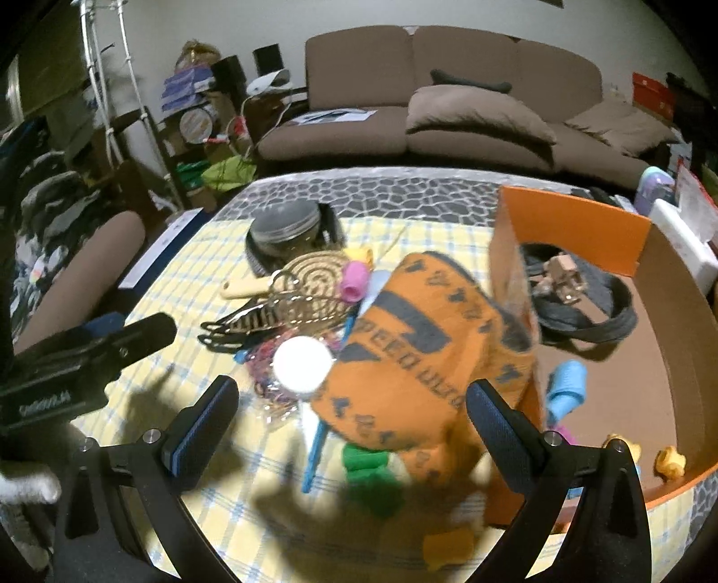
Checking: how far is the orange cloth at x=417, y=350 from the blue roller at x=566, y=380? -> 132 mm
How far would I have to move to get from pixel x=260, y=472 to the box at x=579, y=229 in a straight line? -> 393 mm
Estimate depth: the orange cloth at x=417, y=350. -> 163 mm
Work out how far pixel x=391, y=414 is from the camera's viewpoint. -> 151 mm
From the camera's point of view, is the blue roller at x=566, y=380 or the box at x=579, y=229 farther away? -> the box
